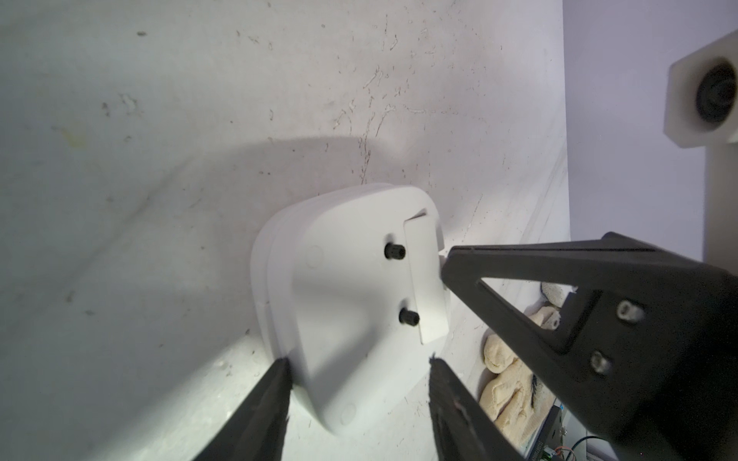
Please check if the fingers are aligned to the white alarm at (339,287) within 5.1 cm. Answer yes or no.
Yes.

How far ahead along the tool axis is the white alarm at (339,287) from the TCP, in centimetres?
About 1.2 cm.

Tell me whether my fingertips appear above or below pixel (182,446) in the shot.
Above.

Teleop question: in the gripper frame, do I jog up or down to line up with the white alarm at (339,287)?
Up.

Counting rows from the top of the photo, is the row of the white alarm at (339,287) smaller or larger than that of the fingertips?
Smaller.

